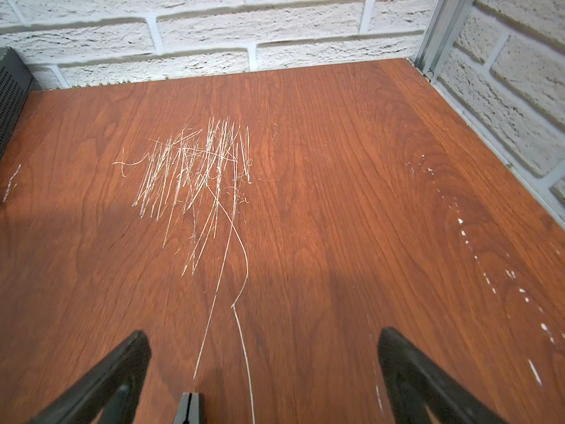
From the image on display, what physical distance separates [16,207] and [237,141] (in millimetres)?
224

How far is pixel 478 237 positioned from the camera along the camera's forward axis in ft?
0.66

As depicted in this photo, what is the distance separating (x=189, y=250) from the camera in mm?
188

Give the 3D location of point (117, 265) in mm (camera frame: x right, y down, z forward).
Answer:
(-132, 39, 181)

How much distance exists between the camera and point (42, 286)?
170 mm

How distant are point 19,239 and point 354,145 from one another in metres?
0.33

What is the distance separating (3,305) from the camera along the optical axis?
0.16 metres

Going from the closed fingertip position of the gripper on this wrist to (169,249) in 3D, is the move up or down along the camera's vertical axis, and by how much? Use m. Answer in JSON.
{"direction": "up", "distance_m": 0.021}

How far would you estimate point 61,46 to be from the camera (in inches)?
12.78

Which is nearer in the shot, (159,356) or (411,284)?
(159,356)

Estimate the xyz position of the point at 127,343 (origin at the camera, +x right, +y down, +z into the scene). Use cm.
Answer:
(-5.5, 4.4, 8.1)

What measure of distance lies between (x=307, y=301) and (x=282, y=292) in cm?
1.9

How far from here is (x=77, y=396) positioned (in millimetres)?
61

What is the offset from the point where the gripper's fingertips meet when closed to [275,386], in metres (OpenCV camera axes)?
(0.002, 0.046, 0.045)

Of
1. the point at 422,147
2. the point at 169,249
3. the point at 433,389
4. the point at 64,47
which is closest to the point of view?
the point at 433,389

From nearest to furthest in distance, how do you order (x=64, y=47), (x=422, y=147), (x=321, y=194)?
(x=321, y=194)
(x=422, y=147)
(x=64, y=47)

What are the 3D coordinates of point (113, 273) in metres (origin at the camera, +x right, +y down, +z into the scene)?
(-0.132, 0.044, 0.176)

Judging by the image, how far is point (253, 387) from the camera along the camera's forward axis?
14.0 cm

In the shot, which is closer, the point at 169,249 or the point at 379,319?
the point at 379,319

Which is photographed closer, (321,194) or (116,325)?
(116,325)

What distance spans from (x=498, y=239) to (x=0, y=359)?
0.36 meters

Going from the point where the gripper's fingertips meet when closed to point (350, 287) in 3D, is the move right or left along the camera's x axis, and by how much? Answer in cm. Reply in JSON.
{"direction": "right", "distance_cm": 5.4}

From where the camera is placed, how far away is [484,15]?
1.011 feet

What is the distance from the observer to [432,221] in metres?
0.21

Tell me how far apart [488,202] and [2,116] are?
0.53 m

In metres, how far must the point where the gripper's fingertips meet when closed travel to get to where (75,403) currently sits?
0.06

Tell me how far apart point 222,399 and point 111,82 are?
0.45 metres
